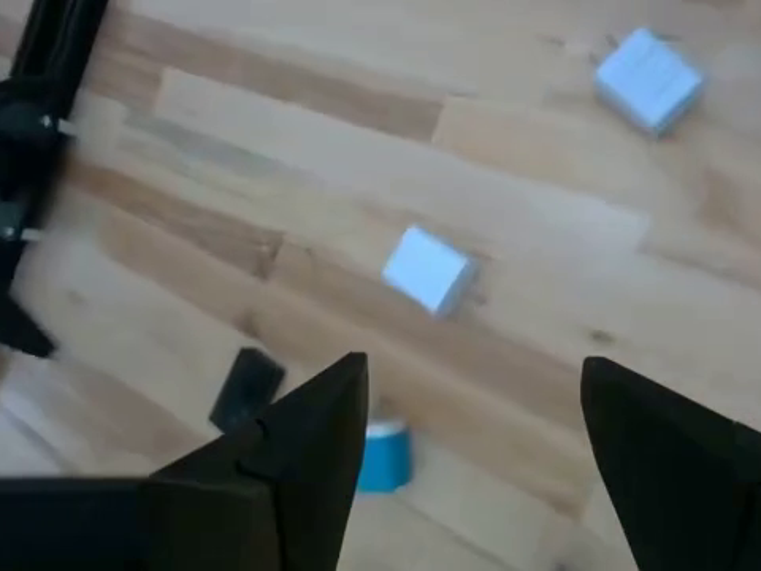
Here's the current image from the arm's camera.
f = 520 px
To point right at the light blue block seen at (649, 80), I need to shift 10.7cm right and 6.4cm up.
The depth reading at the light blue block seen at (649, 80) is 27.4cm.
